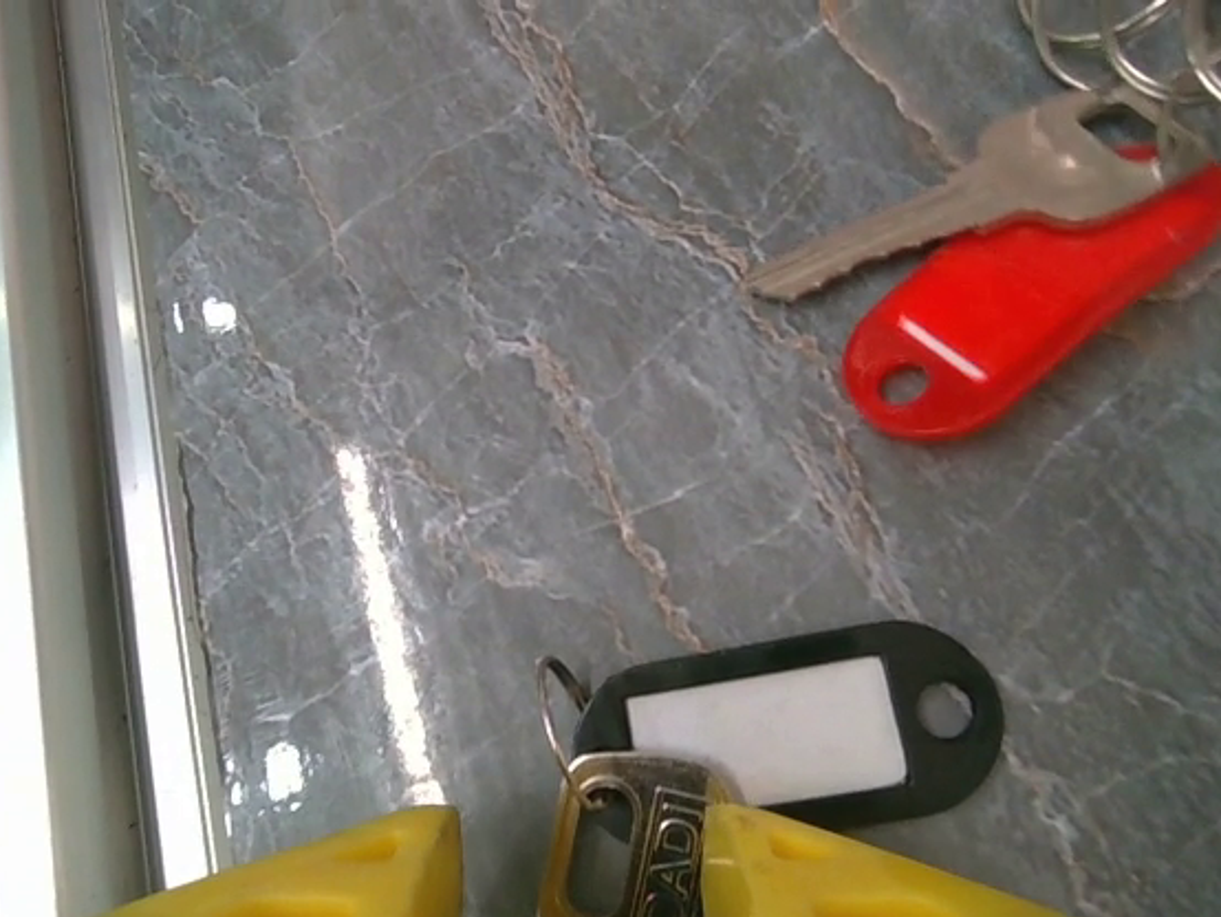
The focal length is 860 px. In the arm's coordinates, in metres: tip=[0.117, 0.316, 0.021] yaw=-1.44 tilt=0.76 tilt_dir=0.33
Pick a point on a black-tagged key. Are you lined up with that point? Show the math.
Black-tagged key: at (629, 893)
Where the gripper would land if lowered straight down: (594, 842)
Offset right in the image ≈ 0.004 m
Offset up in the image ≈ -0.006 m
Image right, in the arm's axes = (cos(yaw), sin(yaw)) = (cos(-1.44), sin(-1.44)) = (0.130, -0.991)
Image up, in the arm's axes = (-sin(yaw), cos(yaw)) = (0.991, 0.130)
Move = offset right × image right + offset up × image up = 0.004 × (0.130, -0.991) + (-0.006) × (0.991, 0.130) = (-0.005, -0.005) m
New position = tip + move = (0.117, 0.316) + (-0.005, -0.005) = (0.112, 0.311) m
Length of the move = √((-0.005)² + (-0.005)²) = 0.007 m
Lined up (within 0.02 m)? 0.007 < 0.02, so yes
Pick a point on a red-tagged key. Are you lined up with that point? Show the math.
Red-tagged key: at (1036, 298)
Where the gripper would land if lowered straight down: (594, 842)
Offset right in the image ≈ 0.054 m
Offset up in the image ≈ 0.061 m
Image right, in the arm's axes = (cos(yaw), sin(yaw)) = (cos(-1.44), sin(-1.44)) = (0.130, -0.991)
Image up, in the arm's axes = (-sin(yaw), cos(yaw)) = (0.991, 0.130)
Move = offset right × image right + offset up × image up = 0.054 × (0.130, -0.991) + 0.061 × (0.991, 0.130) = (0.067, -0.046) m
New position = tip + move = (0.117, 0.316) + (0.067, -0.046) = (0.184, 0.270) m
Length of the move = √(0.067² + (-0.046)²) = 0.081 m
Lined up (within 0.02 m)? 0.081 ≥ 0.02, so no
